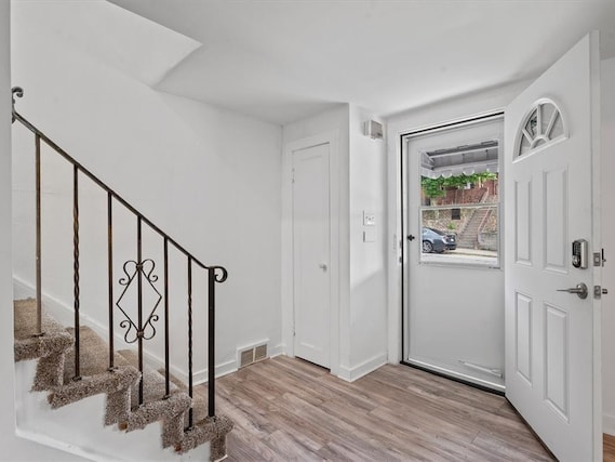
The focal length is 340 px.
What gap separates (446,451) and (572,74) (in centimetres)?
212

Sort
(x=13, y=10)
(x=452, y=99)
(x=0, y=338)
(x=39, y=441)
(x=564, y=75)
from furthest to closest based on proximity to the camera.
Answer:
(x=452, y=99), (x=13, y=10), (x=564, y=75), (x=39, y=441), (x=0, y=338)

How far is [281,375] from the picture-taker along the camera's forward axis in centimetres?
288

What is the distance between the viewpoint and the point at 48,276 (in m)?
2.18

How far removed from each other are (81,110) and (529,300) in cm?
311

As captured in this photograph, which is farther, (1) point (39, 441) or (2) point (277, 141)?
(2) point (277, 141)

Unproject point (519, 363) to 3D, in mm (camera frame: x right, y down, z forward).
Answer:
(1410, 876, 2173)

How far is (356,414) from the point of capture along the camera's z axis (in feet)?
7.42

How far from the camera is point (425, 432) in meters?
2.05

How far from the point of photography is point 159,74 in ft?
7.74

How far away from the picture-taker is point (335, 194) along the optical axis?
2.92 meters

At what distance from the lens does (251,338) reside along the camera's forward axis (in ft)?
10.3

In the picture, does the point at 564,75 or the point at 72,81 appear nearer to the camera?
the point at 564,75

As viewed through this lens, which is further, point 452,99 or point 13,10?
point 452,99

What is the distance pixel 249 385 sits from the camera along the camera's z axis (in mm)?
2703

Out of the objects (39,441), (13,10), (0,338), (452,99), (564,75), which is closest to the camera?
(0,338)

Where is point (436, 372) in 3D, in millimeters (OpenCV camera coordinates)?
(1115, 1224, 2859)

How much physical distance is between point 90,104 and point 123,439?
2010 mm

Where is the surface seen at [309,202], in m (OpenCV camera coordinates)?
(0.03, -0.26, 3.16)

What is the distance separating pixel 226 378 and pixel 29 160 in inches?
81.2

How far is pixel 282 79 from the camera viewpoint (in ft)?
7.83

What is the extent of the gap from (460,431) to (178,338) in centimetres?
210

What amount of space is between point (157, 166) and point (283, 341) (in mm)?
1998
